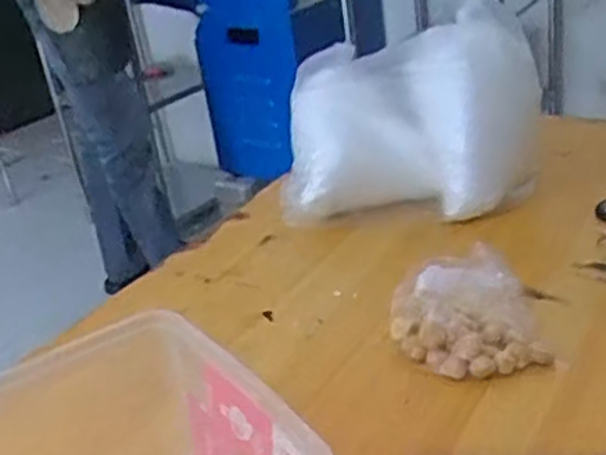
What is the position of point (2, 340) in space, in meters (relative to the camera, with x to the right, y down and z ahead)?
(-0.740, 0.281, 2.084)

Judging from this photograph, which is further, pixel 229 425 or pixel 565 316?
pixel 565 316

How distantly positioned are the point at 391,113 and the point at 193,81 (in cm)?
142.7

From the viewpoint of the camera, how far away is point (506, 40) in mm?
701

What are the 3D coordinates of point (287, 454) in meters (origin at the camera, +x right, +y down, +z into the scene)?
(-0.007, 0.112, 0.399)

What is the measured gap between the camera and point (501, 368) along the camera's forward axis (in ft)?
1.80

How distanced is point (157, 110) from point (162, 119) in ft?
0.17

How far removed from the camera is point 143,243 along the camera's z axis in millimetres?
1870

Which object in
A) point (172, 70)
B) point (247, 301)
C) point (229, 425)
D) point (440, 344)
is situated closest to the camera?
point (229, 425)

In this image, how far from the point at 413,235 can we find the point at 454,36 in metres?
0.19

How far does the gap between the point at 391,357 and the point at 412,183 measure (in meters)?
0.24

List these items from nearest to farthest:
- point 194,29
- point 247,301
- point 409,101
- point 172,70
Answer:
point 247,301
point 409,101
point 194,29
point 172,70

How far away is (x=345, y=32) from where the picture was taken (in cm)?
164.7

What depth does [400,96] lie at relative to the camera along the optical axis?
778mm

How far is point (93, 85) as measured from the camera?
67.65 inches

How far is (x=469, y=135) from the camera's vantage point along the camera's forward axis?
2.457ft

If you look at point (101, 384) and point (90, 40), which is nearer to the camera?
point (101, 384)

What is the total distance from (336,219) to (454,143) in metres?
0.13

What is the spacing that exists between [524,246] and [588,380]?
0.12 m

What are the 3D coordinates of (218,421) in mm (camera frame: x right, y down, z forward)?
(-48, 111, 470)

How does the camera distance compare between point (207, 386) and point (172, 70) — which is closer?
point (207, 386)

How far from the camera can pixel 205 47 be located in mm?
1971

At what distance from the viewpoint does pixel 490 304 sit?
1.675 feet
